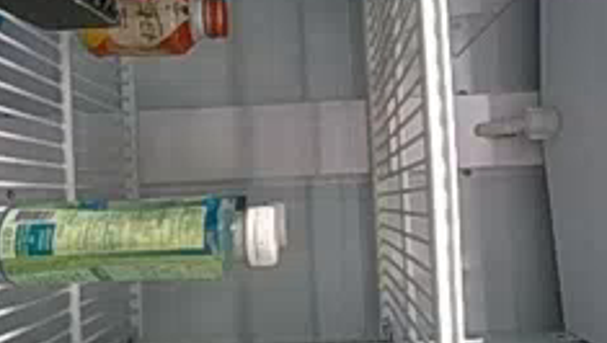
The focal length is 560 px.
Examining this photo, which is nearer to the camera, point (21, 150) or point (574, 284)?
point (574, 284)

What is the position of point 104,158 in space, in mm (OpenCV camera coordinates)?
(-227, -14, 650)

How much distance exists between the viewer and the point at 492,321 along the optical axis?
636 mm

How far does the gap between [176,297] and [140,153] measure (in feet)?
0.567

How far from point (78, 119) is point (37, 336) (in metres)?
0.250

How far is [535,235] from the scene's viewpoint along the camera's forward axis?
63.6 cm

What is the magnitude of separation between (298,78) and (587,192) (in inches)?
13.26

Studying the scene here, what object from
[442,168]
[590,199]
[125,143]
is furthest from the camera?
[125,143]

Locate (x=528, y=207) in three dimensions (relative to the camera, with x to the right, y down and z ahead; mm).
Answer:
(260, 42, 638)

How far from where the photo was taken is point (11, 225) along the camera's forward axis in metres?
0.362

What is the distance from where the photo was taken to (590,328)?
0.543m

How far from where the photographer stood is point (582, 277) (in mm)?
553

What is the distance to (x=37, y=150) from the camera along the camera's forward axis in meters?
0.654

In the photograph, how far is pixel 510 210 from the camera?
641 mm

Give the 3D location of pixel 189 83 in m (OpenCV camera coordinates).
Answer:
(-0.133, -0.103, 0.669)

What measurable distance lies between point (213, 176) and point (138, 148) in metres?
0.092

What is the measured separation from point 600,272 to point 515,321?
0.478ft

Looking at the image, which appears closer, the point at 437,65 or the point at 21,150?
the point at 437,65

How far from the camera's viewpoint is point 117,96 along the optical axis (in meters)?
0.654

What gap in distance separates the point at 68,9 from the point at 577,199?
0.527 m

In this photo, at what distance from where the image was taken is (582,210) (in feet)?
1.797

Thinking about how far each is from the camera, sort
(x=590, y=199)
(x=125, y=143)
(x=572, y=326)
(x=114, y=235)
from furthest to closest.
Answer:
(x=125, y=143), (x=572, y=326), (x=590, y=199), (x=114, y=235)

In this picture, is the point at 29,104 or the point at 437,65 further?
the point at 29,104
